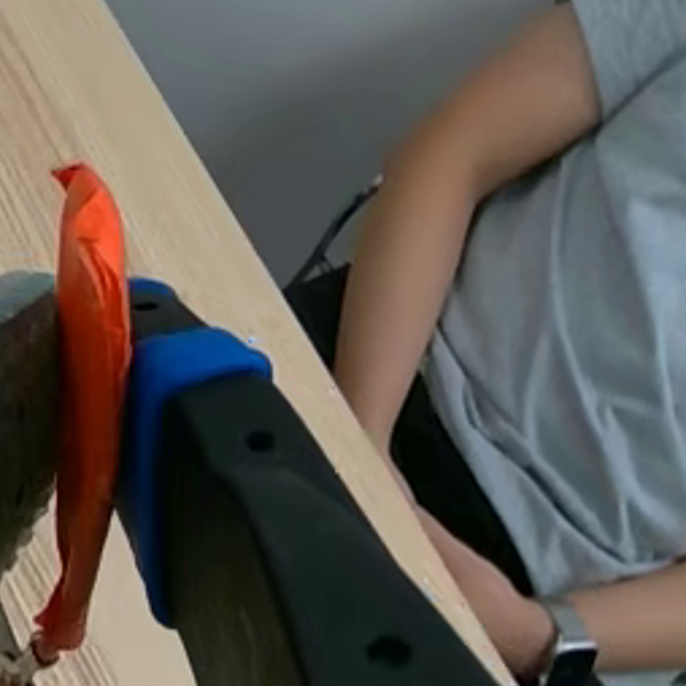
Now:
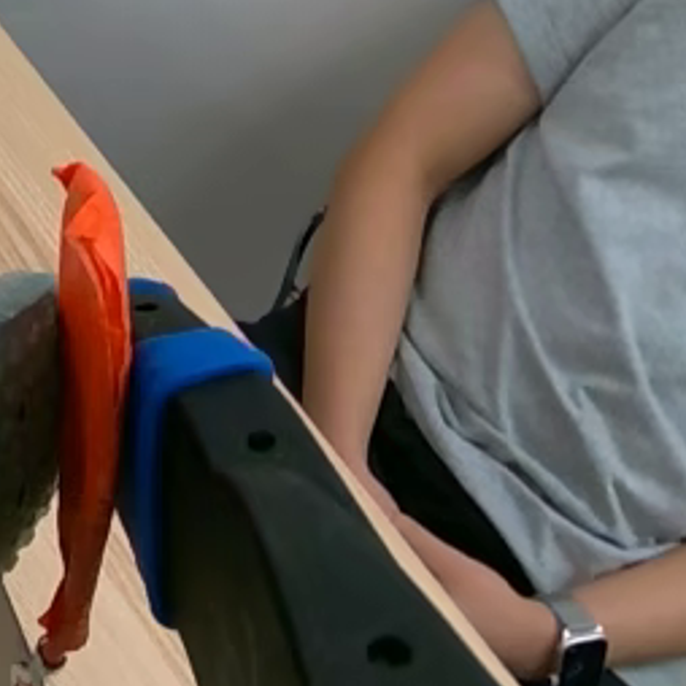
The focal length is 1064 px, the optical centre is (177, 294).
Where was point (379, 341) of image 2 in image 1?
[413, 333]
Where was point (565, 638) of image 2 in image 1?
[559, 643]
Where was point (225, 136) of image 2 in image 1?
[275, 102]
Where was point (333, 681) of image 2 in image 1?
on the gripper
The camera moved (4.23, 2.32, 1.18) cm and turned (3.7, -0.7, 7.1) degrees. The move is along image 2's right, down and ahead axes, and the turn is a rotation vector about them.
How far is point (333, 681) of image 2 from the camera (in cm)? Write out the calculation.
Same point in image 1: it moves with the camera, so can't triangulate
Estimated depth ≈ 6.4 cm
